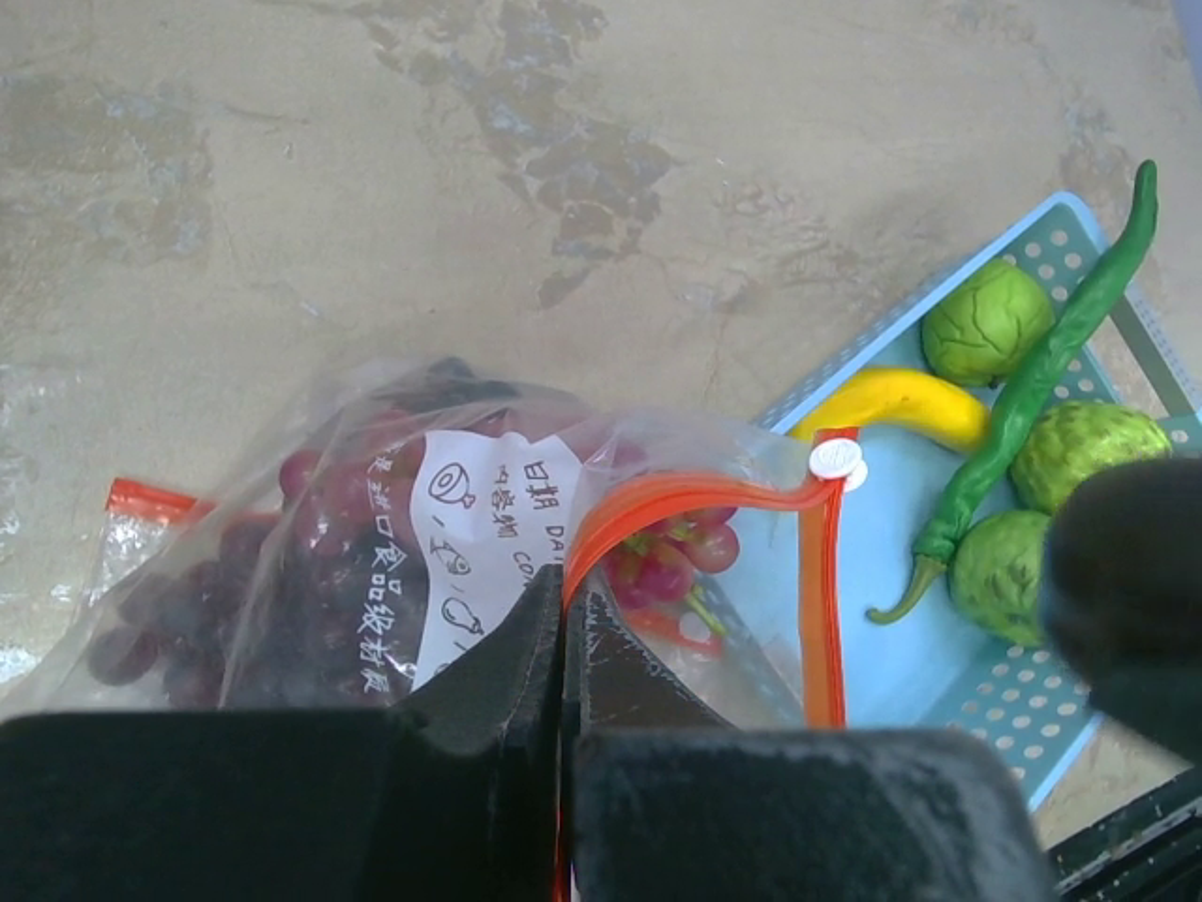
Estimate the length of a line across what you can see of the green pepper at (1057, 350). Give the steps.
Physical size ≈ 25.9 cm
Edge pixels: (890, 623), (1156, 189)
Size in pixels = √((1156 - 890)² + (623 - 189)²) = 509 px
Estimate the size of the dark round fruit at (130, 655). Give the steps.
Physical size ≈ 2.7 cm
Edge pixels: (87, 655), (158, 655)
Size in pixels = 158 - 87 = 71 px
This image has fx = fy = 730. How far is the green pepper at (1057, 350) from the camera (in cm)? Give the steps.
Distance = focal length × physical size / size in pixels = 730 × 25.9 / 509 = 37.1 cm
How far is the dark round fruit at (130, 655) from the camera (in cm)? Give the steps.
Distance = focal length × physical size / size in pixels = 730 × 2.7 / 71 = 27.8 cm
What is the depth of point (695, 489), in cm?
15.9
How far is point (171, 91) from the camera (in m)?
0.31
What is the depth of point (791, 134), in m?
0.43
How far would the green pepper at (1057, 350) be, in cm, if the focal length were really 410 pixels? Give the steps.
Distance = focal length × physical size / size in pixels = 410 × 25.9 / 509 = 20.9 cm
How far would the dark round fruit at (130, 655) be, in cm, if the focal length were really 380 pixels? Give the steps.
Distance = focal length × physical size / size in pixels = 380 × 2.7 / 71 = 14.5 cm
